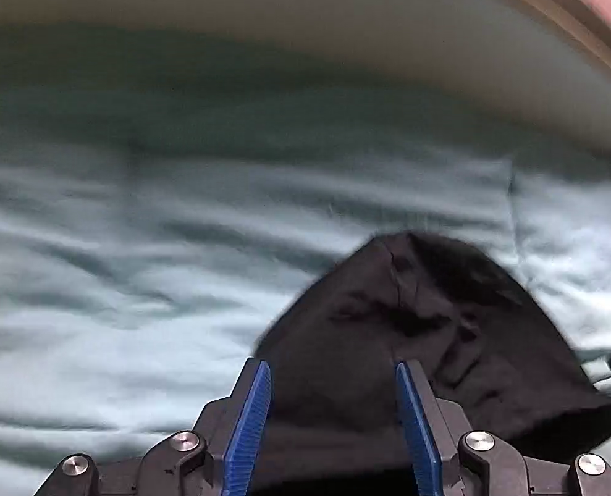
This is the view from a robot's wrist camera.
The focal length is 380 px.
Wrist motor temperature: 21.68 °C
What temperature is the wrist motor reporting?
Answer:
21.68 °C
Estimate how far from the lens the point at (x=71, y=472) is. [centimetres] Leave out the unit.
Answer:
6.0
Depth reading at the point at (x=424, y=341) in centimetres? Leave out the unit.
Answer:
22.8
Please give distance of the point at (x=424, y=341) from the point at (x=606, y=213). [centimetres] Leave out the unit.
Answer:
39.0
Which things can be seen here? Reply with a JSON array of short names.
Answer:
["dark cloth item", "pale teal bedding", "gripper fingers"]
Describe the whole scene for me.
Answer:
A two-fingered gripper with blue pads is held over a crumpled piece of black fabric. The fabric lies on wrinkled, pale teal bedding, which is darker towards the back. A plain beige surface curves across the top of the view.
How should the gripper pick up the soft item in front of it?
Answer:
Pinch a raised fold of the fabric between the fingers and lift it slowly so it doesn't snag.
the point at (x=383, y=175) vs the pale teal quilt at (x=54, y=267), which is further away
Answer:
point at (x=383, y=175)
